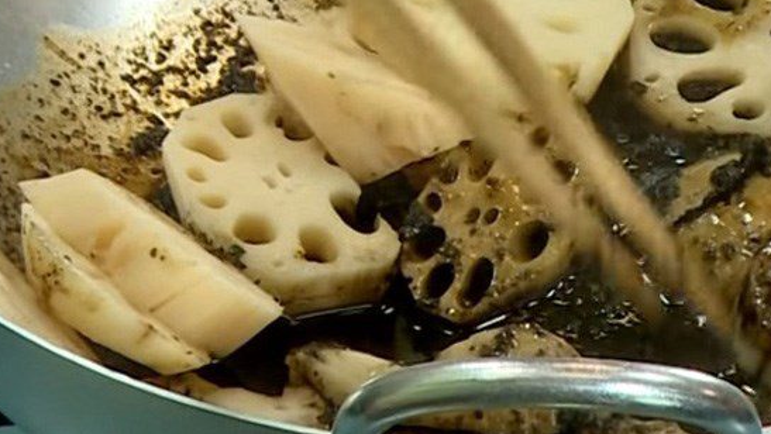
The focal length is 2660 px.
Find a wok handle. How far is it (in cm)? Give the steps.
Position in the image: (557, 393)
Opposite edges: (333, 431), (756, 419)
Size in pixels = √((756 − 333)² + (431 − 419)²) = 423 px
Actual size ≈ 7.7 cm
Distance = focal length × actual size / size in pixels = 2660 × 7.7 / 423 = 48.4 cm
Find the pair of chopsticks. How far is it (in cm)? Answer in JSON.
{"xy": [508, 47], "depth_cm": 62.7}
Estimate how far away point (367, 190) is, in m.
0.681
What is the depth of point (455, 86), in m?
0.613
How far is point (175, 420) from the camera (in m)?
0.505
